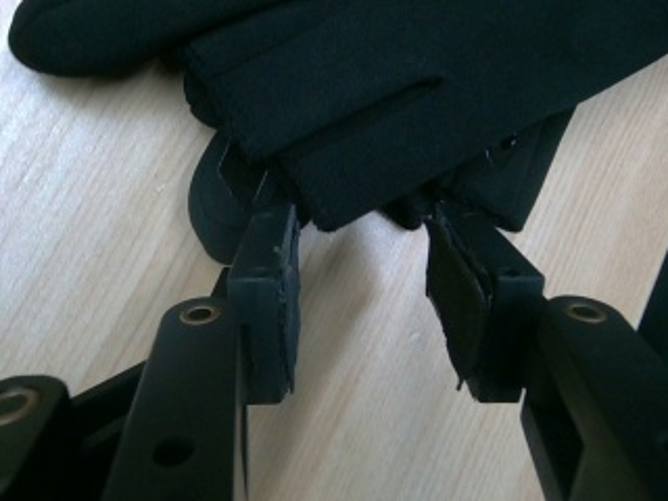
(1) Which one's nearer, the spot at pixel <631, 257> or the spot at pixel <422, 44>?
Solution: The spot at pixel <422, 44>, by the look of it.
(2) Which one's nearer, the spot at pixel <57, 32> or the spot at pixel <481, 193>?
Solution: The spot at pixel <57, 32>, by the look of it.
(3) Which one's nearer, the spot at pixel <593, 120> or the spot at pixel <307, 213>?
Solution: The spot at pixel <307, 213>, by the look of it.
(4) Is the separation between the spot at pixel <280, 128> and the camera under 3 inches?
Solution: No
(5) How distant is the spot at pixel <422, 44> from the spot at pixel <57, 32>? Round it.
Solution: Approximately 3 inches.
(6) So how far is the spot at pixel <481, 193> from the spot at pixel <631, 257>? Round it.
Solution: Estimated: 3 inches.
